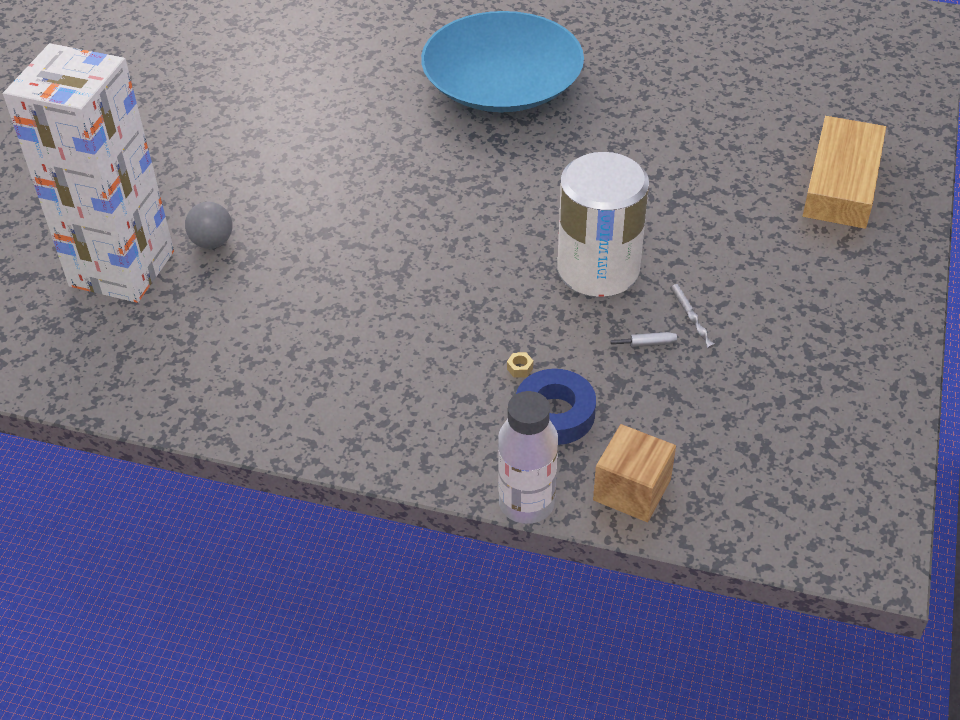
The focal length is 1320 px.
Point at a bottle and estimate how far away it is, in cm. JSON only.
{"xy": [527, 459], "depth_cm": 94.8}
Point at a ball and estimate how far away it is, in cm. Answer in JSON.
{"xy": [208, 225], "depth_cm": 118.7}
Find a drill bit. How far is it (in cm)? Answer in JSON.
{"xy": [691, 314], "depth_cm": 114.6}
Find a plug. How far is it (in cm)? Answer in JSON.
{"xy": [648, 339], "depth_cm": 112.1}
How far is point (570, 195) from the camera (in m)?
1.099
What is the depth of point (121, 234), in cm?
111.6
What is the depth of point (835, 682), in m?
1.761
